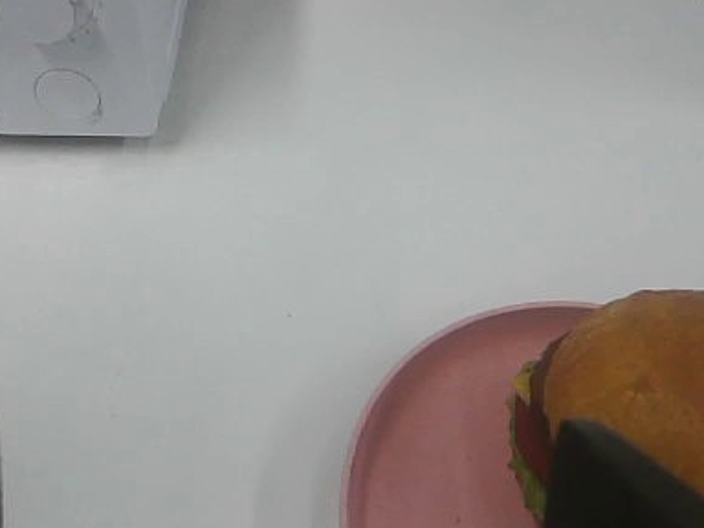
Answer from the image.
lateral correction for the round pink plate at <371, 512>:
right
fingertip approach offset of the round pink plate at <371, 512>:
20.5 cm
